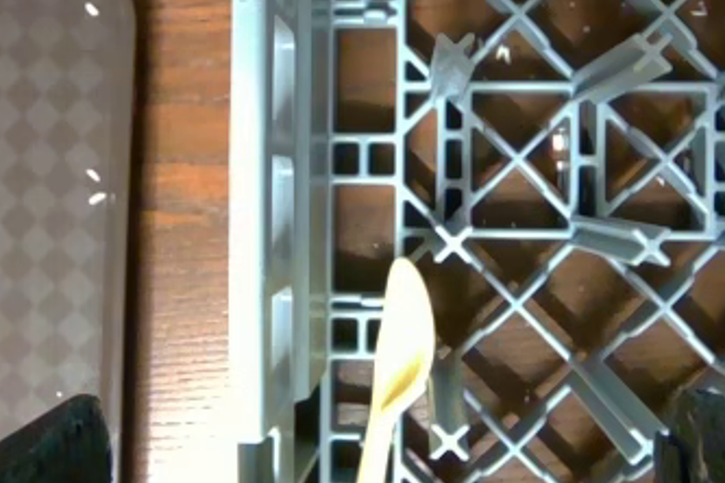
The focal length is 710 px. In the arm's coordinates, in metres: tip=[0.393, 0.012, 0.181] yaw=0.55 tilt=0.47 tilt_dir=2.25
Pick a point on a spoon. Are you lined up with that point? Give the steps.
Spoon: at (408, 316)
Going straight down, the gripper lands at: (405, 308)
Gap right in the picture ≈ 0.002 m
Gap up in the picture ≈ -0.003 m
Picture right, in the arm's axes = (cos(yaw), sin(yaw)) = (cos(0.55), sin(0.55)) = (0.853, 0.523)
Picture up, in the arm's axes = (-sin(yaw), cos(yaw)) = (-0.523, 0.853)
Move = gap right · picture right + gap up · picture up = 0.002 · (0.853, 0.523) + (-0.003) · (-0.523, 0.853) = (0.003, -0.002) m
Goal = tip + move = (0.393, 0.012) + (0.003, -0.002) = (0.396, 0.010) m
Length of the move = √(0.003² + (-0.002)²) = 0.004 m
Lined up (within 0.02 m)? 0.004 < 0.02, so yes
